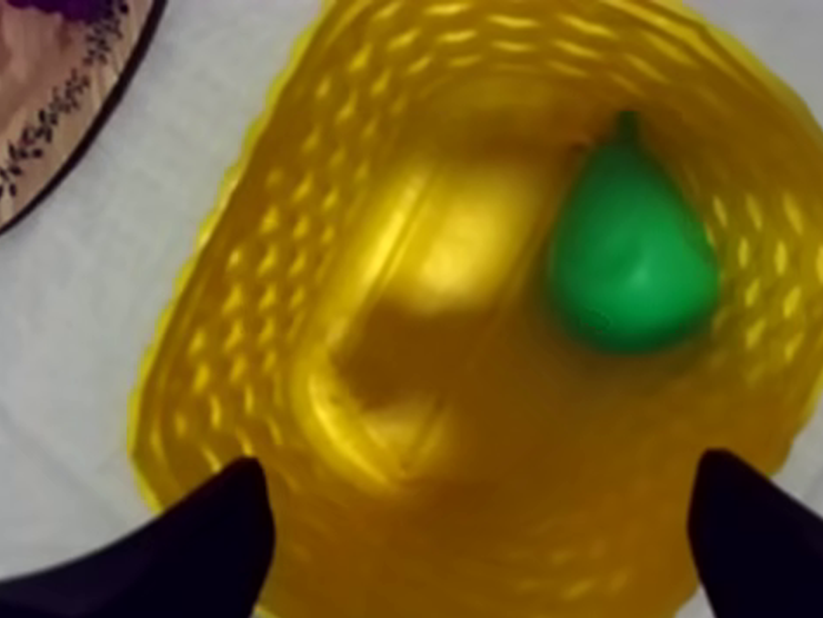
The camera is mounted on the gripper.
For a 4.2 inches opening, is the pear narrow enough?
Answer:
Yes
So how far away from us is the pear in this picture? (Unit: inches)
Answer:
9.3 inches
